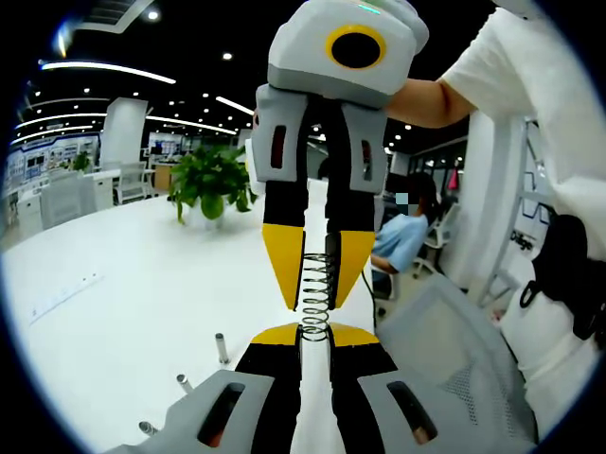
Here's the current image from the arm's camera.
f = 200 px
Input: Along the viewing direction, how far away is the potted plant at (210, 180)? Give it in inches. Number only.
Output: 20.7
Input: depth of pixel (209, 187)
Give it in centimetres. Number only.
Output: 55.4
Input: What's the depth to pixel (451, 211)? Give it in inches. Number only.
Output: 79.0
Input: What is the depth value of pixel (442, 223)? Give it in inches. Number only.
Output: 79.9
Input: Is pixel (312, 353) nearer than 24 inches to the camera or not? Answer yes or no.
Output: yes
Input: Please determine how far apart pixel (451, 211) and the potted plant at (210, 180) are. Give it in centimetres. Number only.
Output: 249.4
